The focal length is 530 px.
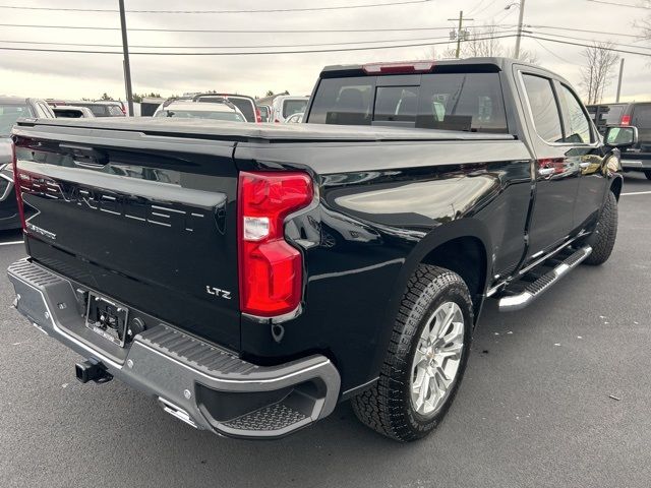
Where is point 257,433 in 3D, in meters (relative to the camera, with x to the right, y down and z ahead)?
(-0.24, 0.67, 1.87)

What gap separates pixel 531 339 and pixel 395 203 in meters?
2.32

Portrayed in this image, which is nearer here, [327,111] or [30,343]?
[30,343]

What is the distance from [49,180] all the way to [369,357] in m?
1.70

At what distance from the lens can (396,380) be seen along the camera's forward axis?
2326mm

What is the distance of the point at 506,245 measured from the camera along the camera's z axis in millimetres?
3170

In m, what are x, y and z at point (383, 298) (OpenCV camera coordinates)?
(0.23, 0.22, 2.13)

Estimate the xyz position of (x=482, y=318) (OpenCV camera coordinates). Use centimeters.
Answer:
(127, 60, 430)

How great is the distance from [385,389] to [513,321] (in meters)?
2.26

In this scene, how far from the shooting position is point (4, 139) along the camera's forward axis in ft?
22.7

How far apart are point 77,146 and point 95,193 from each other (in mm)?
238

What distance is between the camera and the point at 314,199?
71.9 inches

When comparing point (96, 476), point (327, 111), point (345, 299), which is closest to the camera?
point (345, 299)

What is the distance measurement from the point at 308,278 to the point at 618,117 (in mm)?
13567

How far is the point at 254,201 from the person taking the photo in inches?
68.0

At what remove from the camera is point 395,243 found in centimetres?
215

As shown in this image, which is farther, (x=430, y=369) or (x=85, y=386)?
(x=85, y=386)

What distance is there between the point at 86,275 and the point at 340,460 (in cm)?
149

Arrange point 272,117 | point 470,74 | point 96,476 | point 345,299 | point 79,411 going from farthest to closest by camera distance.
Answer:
point 272,117
point 470,74
point 79,411
point 96,476
point 345,299

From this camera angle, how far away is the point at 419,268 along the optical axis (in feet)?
8.23

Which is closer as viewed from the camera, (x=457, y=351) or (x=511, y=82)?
(x=457, y=351)

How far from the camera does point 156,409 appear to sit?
115 inches

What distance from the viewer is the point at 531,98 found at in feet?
11.8
